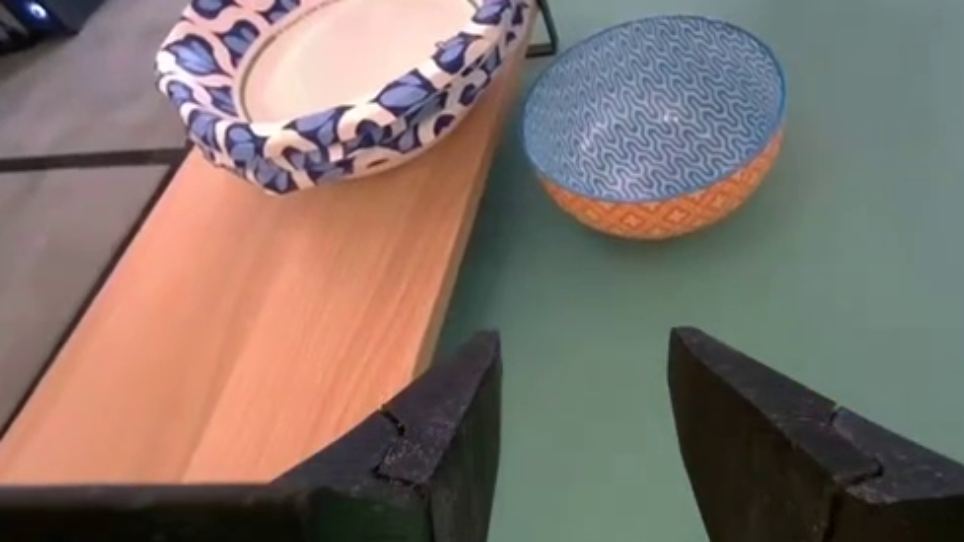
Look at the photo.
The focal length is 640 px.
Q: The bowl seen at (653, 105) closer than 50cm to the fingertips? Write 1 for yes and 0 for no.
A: 1
